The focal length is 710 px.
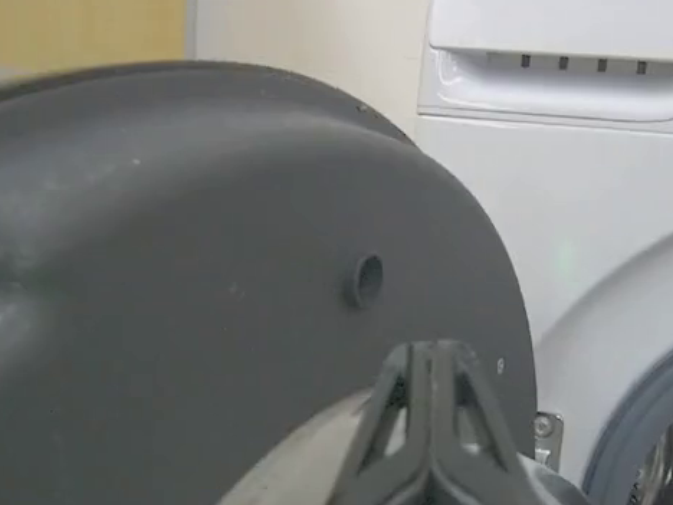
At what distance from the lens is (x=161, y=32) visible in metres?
1.05

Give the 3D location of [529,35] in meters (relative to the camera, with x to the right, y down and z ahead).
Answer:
(0.112, -0.126, 0.409)

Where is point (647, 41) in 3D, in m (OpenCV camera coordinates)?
(0.173, -0.119, 0.384)

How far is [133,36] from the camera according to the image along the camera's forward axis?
1.01 m

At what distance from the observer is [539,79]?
0.41 m

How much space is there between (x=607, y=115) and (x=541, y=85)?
1.70 inches

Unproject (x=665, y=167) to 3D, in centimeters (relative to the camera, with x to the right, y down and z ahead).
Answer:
(18.6, -4.9, 38.4)

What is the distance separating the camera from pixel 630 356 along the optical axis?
41.1cm

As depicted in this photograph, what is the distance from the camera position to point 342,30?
1022 mm

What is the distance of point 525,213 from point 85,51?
71.4cm

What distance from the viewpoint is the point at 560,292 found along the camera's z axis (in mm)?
413

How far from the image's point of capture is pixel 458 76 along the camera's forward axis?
0.43 m

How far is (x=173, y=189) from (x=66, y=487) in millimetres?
66

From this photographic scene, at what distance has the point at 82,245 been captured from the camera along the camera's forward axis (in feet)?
0.49

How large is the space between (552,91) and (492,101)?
36 millimetres

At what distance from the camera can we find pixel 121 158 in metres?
0.17
